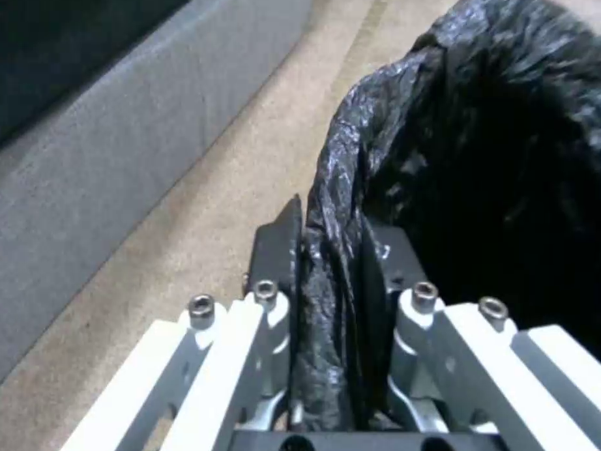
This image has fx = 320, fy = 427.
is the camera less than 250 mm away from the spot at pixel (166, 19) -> No
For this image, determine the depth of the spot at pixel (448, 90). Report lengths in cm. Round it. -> Around 17 cm
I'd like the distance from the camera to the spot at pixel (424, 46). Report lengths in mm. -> Around 173 mm
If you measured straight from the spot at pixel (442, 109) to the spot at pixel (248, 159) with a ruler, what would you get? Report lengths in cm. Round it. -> Around 41 cm
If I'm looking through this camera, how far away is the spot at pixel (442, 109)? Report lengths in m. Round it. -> Around 0.17 m
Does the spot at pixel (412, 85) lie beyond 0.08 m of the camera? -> Yes
